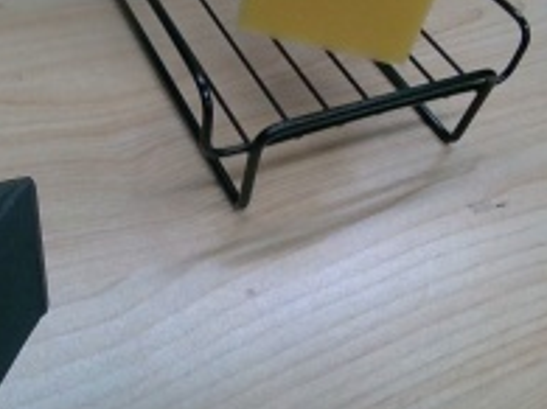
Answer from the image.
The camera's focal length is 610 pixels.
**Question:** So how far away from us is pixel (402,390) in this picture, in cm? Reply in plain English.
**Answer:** Looks like 20.0 centimetres.

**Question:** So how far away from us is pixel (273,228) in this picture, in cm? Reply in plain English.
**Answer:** Looks like 22.7 centimetres.

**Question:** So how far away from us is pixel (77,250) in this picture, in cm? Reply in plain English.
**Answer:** Looks like 20.4 centimetres.

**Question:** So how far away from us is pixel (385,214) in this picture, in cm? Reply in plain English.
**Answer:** Looks like 24.2 centimetres.

